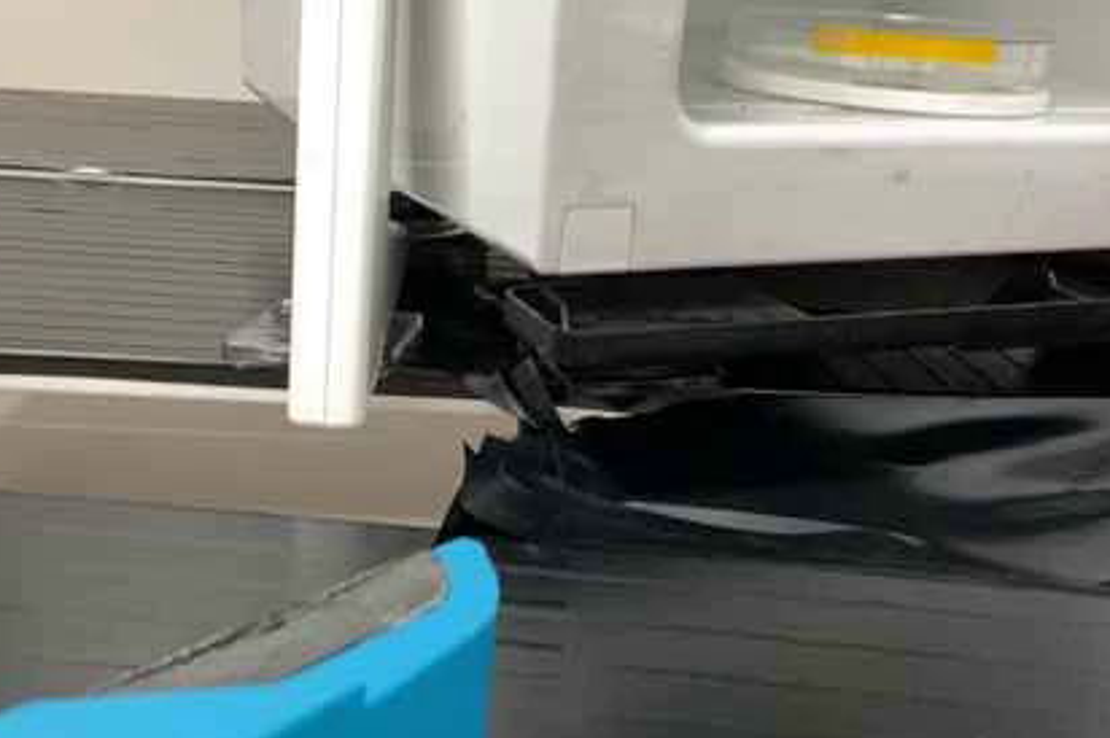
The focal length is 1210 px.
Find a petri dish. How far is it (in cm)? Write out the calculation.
Location: (968, 76)
Opposite edges: (727, 47), (1046, 76)
Apparent size = √((1046 − 727)² + (76 − 47)²) = 320 px
True size ≈ 9.1 cm
Distance from the camera = focal length × true size / apparent size = 1210 × 9.1 / 320 = 34.4 cm
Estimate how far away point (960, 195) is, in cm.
32.6
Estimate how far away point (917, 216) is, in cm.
32.4
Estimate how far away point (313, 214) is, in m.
0.310
